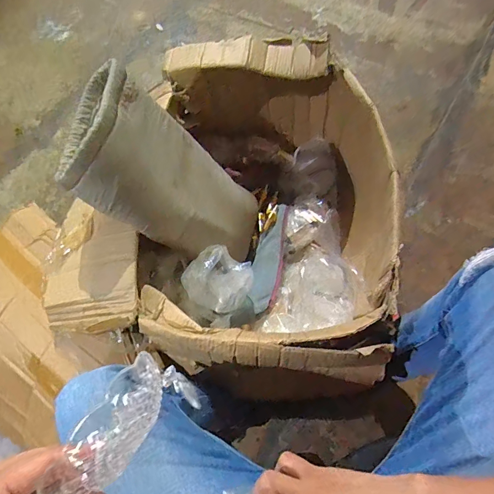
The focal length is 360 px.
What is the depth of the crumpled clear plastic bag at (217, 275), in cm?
73.9
